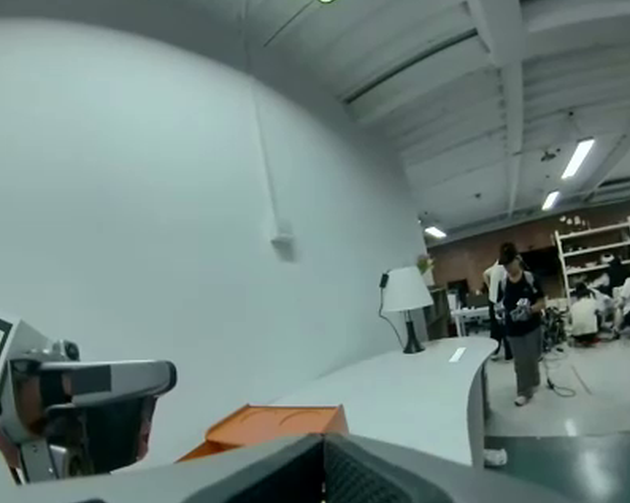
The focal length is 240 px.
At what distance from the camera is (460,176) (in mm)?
3285

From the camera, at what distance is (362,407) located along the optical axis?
50.8cm

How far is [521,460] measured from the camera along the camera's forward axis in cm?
69.9

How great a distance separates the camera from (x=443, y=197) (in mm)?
3916

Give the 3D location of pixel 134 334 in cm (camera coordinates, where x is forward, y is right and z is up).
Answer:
(47.1, -43.3, -17.1)

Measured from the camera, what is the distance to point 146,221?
587mm

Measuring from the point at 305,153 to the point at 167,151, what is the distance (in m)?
0.696

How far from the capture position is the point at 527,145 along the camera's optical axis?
7.815ft

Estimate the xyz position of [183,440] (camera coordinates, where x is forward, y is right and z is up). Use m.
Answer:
(0.434, -0.343, -0.446)

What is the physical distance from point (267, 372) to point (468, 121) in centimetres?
290.3

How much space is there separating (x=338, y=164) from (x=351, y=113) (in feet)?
2.532

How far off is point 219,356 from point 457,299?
4339 millimetres

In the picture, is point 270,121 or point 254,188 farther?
point 270,121

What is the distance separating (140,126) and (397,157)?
2422 millimetres

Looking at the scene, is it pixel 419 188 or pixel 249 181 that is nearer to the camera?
pixel 249 181

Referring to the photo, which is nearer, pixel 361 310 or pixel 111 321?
pixel 111 321

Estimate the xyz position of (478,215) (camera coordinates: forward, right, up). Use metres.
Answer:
(4.708, 3.515, 0.951)

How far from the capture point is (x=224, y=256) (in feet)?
2.387

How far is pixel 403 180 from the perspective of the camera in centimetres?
244.8

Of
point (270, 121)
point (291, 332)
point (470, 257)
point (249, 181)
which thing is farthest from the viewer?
point (470, 257)

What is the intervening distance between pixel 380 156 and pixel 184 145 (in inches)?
68.22

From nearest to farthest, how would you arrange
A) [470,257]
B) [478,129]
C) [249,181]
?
1. [249,181]
2. [478,129]
3. [470,257]

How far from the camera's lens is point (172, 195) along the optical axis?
0.662 meters
